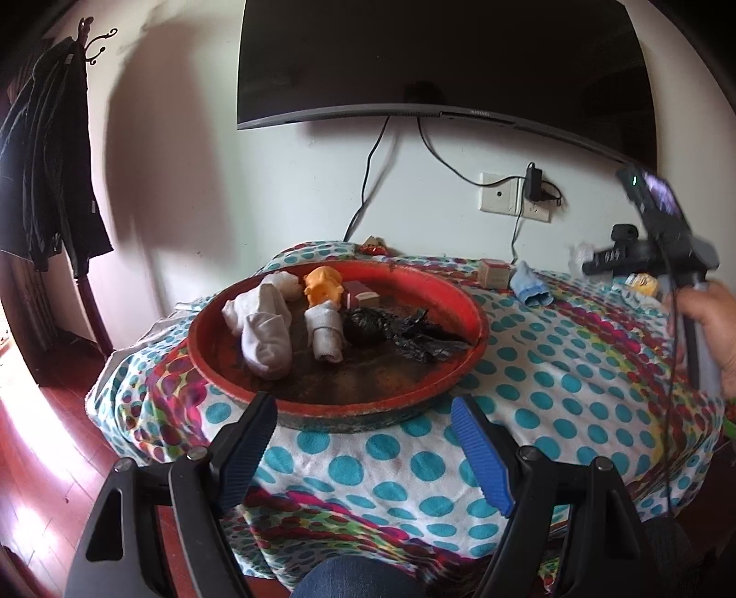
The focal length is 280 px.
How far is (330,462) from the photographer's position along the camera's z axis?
0.594ft

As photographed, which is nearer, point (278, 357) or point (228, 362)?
point (278, 357)

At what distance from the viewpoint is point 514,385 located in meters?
0.244

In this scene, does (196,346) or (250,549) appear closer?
(196,346)

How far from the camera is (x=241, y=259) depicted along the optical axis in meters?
0.719

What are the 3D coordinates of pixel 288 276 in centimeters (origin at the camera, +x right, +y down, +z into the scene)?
(-10.8, -6.0, 40.1)

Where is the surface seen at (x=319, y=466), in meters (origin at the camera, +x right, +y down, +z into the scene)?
(-0.030, 0.106, 0.180)

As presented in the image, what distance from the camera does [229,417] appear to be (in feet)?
0.687

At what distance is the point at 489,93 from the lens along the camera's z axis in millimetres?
354

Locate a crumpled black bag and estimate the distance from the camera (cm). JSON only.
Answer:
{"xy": [400, 329], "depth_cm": 25.1}

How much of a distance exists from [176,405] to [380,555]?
0.336m

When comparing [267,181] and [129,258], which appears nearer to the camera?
[267,181]

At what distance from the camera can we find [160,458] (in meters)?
0.310

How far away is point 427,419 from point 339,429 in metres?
0.071

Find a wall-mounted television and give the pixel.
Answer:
(437, 60)

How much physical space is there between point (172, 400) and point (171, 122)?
0.821 meters

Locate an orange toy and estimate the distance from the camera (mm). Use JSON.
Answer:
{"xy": [323, 285], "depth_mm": 363}

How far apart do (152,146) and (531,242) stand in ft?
3.687

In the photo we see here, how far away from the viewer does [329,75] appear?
38.5cm

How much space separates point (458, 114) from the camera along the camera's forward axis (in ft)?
1.287
